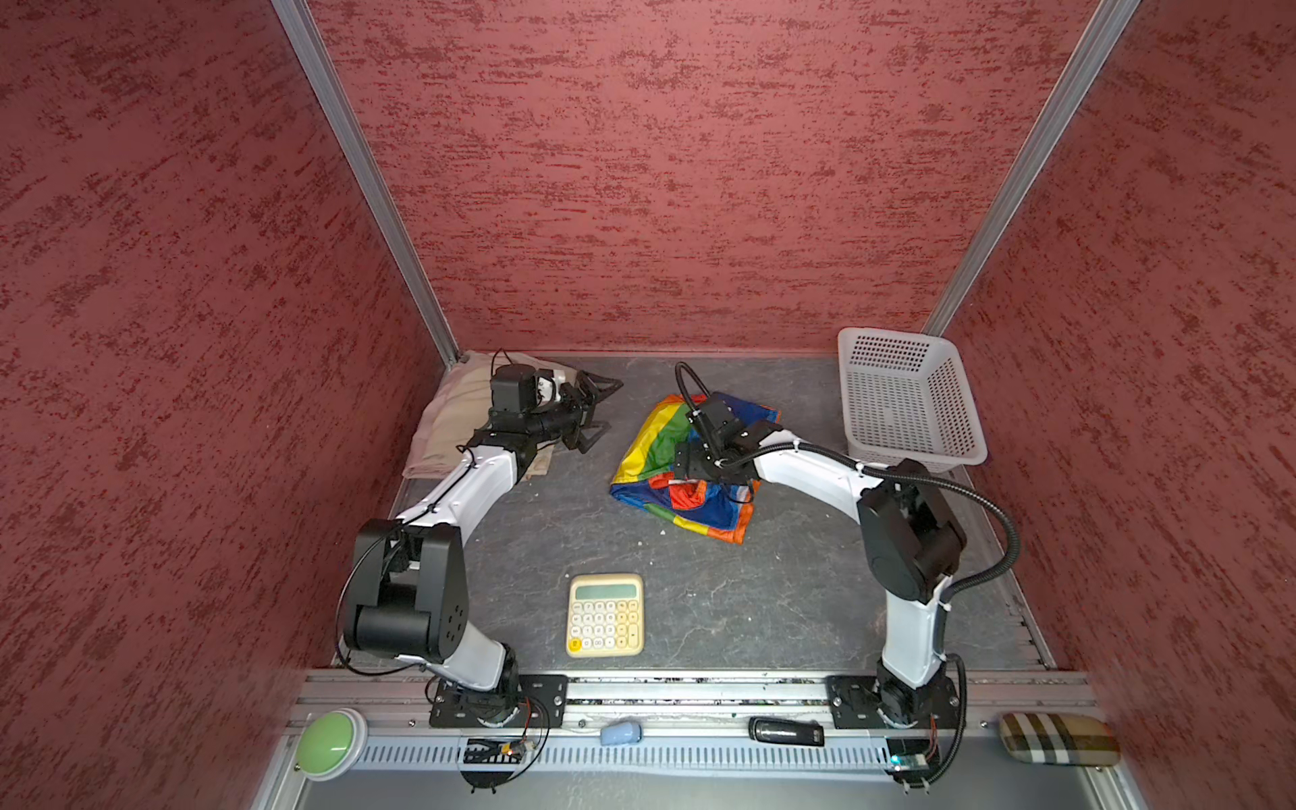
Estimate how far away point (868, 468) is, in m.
0.550
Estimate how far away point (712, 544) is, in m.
0.926
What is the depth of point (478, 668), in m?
0.599
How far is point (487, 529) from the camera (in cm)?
93.9
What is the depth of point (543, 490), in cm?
99.9
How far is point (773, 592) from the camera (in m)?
0.867
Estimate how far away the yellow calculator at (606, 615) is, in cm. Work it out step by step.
Real size: about 12.9 cm
Edge pixels: (567, 615), (644, 615)
Size in the image = 644 - 567 = 77 px
Focal length: about 490 px
Depth = focal length * real size / size in the image = 490 * 12.9 / 77 = 82.1 cm
